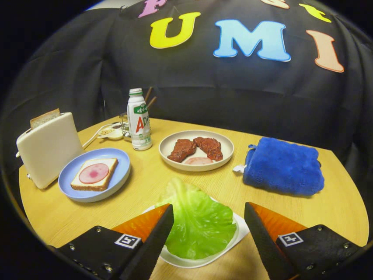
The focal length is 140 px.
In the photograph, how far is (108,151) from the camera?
1.203 feet

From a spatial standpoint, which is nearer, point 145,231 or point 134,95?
point 145,231

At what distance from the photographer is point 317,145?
450 millimetres

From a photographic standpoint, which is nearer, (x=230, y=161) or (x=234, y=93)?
(x=230, y=161)

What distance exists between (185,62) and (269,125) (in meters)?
0.523

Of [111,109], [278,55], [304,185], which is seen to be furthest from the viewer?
[111,109]

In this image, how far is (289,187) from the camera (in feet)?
0.672

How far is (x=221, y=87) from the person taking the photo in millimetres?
566

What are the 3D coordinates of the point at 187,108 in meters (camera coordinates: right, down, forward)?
(0.001, -0.177, 0.675)

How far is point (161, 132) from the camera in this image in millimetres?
565

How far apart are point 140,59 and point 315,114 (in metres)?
0.966

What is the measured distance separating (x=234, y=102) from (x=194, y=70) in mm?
253

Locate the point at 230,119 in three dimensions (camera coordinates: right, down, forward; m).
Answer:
(0.194, -0.107, 0.608)

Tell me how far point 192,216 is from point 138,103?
0.343 m

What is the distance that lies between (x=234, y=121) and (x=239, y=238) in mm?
547

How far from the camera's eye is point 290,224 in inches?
2.61

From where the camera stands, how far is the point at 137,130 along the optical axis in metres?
0.399

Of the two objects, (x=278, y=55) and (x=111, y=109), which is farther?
(x=111, y=109)

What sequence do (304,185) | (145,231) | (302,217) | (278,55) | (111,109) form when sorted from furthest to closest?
(111,109) > (278,55) > (304,185) > (302,217) > (145,231)

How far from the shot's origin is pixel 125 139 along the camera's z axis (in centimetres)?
49.3

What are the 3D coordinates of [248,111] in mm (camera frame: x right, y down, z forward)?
(262, -143, 553)

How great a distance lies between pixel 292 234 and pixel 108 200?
0.295m

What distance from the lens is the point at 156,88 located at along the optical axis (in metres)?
0.694
